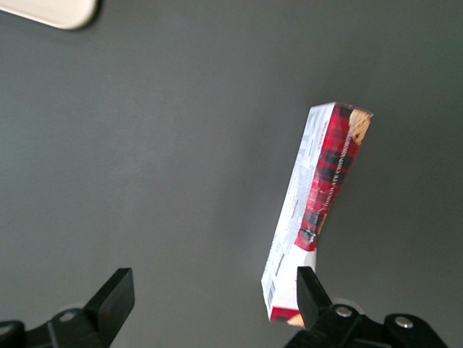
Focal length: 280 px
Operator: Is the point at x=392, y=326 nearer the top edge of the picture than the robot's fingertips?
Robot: no
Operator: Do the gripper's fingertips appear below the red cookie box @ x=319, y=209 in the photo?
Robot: yes
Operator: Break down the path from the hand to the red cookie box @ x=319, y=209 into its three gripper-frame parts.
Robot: right by 95 millimetres; up by 4 millimetres; forward by 108 millimetres
